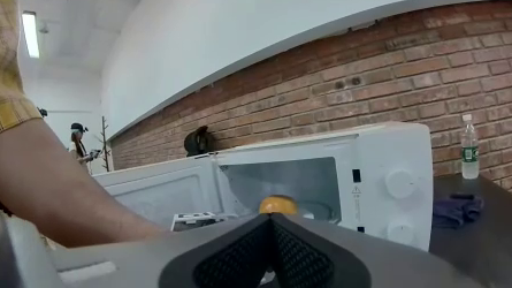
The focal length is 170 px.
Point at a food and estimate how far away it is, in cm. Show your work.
Pixel: (276, 204)
Edges: (260, 205), (297, 205)
Size in pixels = 297 - 260 = 37 px
Real size: about 8.8 cm
Distance from the camera = focal length * real size / size in pixels = 170 * 8.8 / 37 = 40.4 cm
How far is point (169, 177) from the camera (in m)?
0.317
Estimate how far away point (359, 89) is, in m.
0.677
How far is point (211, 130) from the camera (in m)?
1.139
